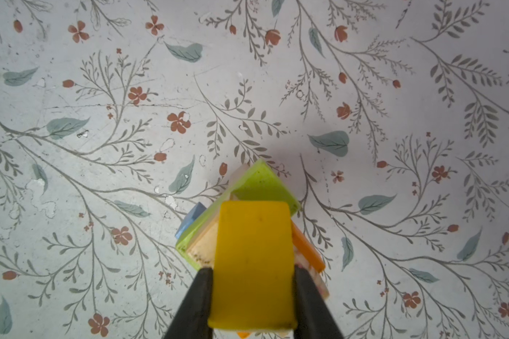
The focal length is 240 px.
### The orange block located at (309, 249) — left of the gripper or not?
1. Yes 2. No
2

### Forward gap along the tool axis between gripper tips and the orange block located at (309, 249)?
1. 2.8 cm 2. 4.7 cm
1

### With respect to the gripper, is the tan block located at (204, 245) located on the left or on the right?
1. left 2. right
1

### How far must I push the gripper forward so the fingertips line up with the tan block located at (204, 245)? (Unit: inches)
0.6 in

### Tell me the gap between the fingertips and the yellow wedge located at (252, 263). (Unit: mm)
11 mm

